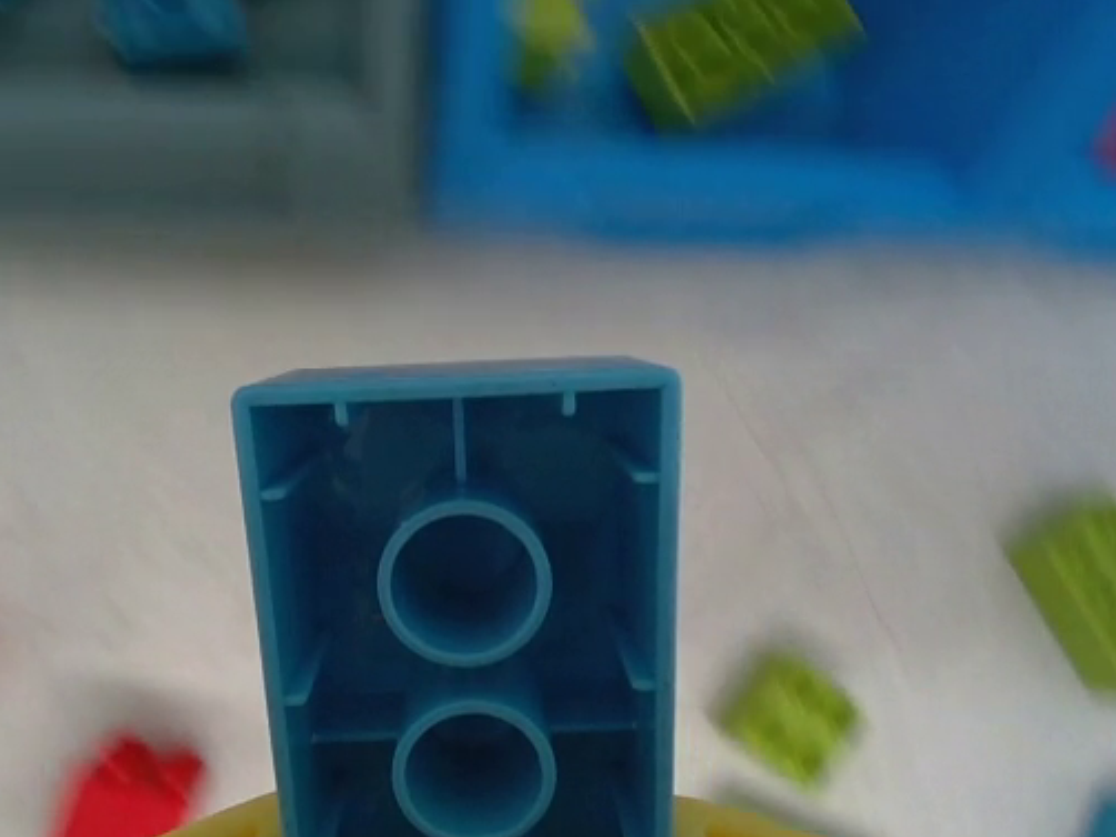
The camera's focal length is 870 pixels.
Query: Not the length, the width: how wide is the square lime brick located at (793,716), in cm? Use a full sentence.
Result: The square lime brick located at (793,716) is approximately 3.3 cm in width.
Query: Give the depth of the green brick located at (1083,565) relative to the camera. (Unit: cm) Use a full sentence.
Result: The camera sees the green brick located at (1083,565) at a depth of 27.5 cm.
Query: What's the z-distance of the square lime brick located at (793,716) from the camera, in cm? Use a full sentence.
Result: The square lime brick located at (793,716) is at a depth of 25.9 cm.
